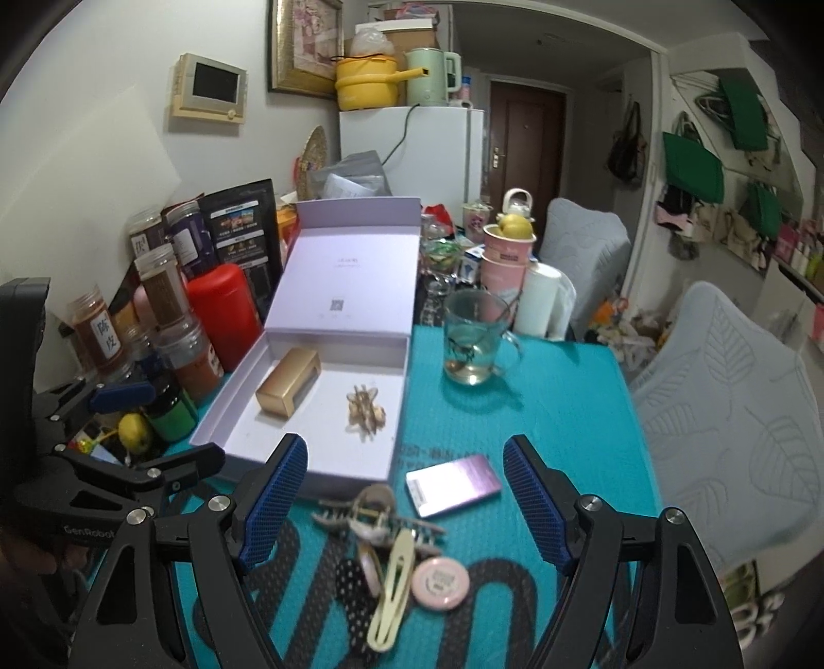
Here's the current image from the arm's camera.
[request] If the rule is 'grab the round pink compact unless it is farther from the camera than the gold wiry hair clip near (364, 408)', should the round pink compact be grabbed?
[reply] yes
[request] Which side of the image centre has room free of the open lavender box near (247, 407), right or left?
[reply] right
